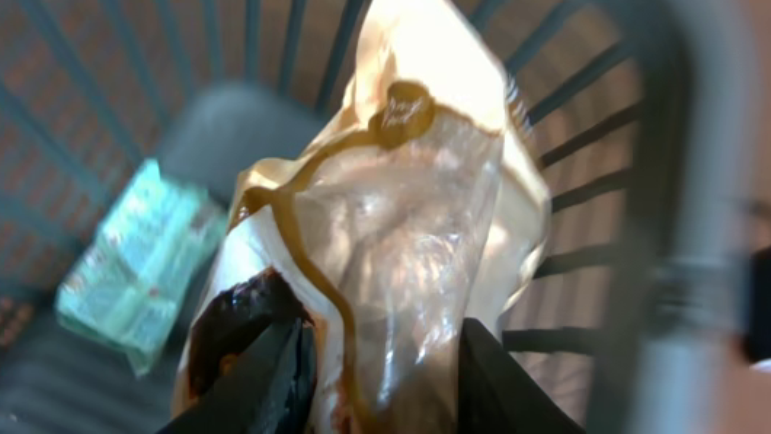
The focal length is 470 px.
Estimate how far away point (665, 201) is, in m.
0.16
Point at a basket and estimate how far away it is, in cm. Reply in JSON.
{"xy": [104, 18], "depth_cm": 23.9}
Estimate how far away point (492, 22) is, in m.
0.25
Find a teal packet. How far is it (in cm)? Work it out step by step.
Location: (162, 229)
Opposite edges: (96, 340), (197, 187)
Size in the image = √((197 - 96)² + (340 - 187)²) = 183 px
Actual size ≈ 11.9 cm
Distance = focal length · actual size / size in the image = 470 · 11.9 / 183 = 30.6 cm
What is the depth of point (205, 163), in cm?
37.8
